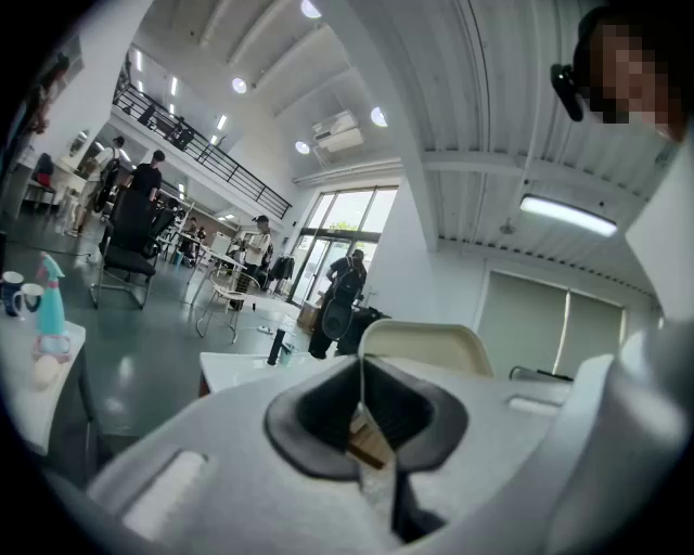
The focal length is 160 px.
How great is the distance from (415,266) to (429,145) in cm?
213.8

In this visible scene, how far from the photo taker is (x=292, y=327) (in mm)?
2732

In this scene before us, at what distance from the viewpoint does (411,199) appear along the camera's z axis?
11.593 ft

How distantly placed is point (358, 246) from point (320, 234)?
4.814 feet

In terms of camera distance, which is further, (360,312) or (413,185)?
(360,312)

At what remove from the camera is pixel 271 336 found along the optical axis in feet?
6.674

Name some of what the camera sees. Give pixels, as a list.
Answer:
- dish (424, 348)
- sink (244, 369)

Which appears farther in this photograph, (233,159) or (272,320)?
(233,159)

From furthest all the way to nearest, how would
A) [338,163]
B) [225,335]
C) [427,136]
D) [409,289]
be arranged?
[338,163] → [409,289] → [225,335] → [427,136]

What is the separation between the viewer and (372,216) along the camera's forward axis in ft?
14.061

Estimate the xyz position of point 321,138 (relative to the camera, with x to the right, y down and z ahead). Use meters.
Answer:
(-0.838, -3.594, 3.546)

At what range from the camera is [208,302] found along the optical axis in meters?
1.997

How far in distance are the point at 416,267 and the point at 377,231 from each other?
58.99 inches

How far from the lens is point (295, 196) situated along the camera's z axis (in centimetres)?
607.1

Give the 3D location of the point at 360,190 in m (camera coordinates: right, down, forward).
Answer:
(0.226, -2.639, 4.799)

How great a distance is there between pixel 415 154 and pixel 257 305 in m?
3.607

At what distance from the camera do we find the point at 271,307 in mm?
3443

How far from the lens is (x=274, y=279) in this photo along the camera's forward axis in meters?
4.865
